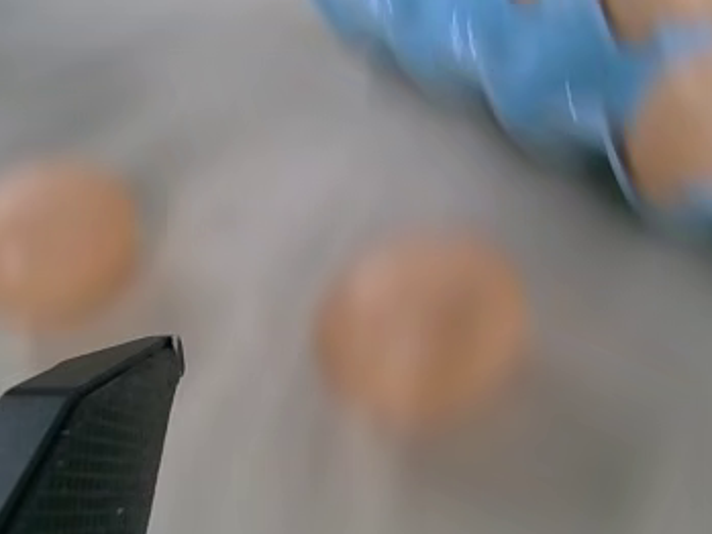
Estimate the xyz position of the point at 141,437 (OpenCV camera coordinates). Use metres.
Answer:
(-0.024, 0.019, 0.091)

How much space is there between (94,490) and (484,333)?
10.8cm

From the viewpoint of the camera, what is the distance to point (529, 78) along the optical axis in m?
0.237

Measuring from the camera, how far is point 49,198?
0.213 m

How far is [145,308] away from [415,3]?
0.139 meters

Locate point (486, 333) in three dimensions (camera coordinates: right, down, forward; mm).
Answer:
(28, 14, 170)

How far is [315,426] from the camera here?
18.9cm

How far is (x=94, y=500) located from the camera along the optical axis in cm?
7.5

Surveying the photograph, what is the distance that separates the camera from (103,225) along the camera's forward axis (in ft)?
0.712

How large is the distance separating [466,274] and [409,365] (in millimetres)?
24

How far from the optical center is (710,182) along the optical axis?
186 mm

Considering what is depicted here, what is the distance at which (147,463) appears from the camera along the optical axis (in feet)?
0.305

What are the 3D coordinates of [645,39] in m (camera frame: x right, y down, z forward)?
(0.085, -0.067, 0.232)

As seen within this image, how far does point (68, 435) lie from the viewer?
7.1 centimetres

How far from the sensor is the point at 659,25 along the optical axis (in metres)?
0.227
